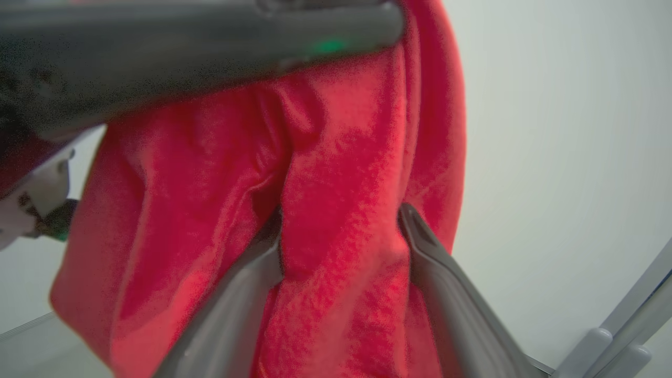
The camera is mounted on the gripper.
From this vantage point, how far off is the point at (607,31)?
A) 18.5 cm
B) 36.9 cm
B)
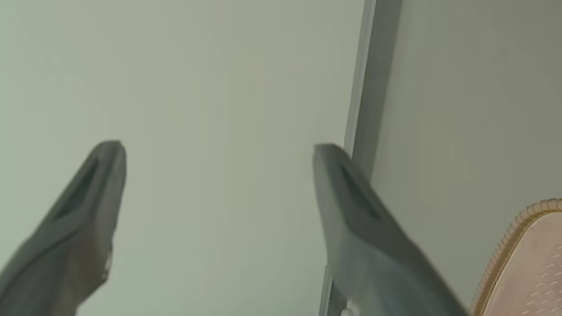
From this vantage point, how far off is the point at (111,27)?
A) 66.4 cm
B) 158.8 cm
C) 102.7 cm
A)
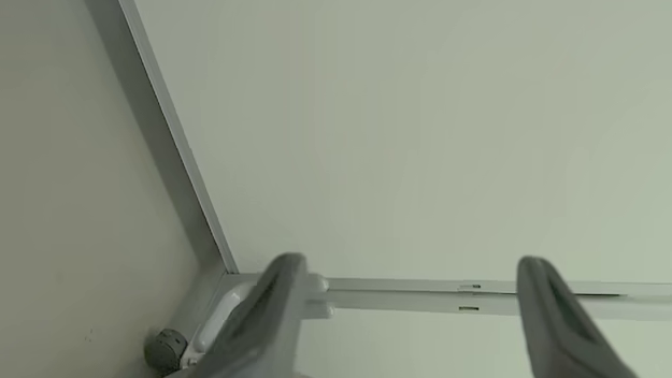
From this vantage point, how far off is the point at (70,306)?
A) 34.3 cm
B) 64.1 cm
B)
